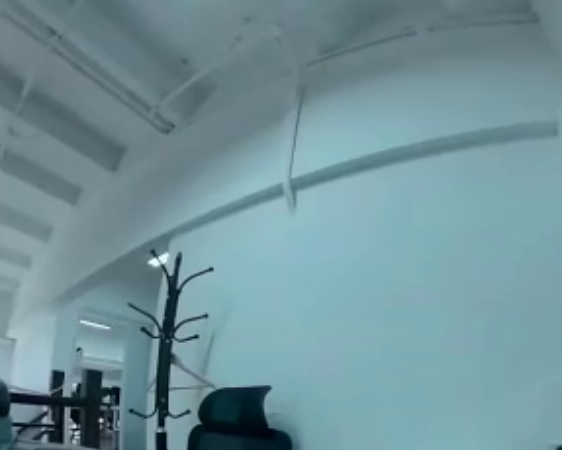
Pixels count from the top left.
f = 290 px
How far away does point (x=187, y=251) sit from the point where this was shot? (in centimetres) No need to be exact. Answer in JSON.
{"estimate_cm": 210}
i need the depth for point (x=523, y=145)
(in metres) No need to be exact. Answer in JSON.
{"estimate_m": 1.04}
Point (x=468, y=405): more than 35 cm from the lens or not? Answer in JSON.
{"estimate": true}
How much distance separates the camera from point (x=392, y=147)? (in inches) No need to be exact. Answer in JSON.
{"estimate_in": 54}
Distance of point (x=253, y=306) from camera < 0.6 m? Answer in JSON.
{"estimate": false}
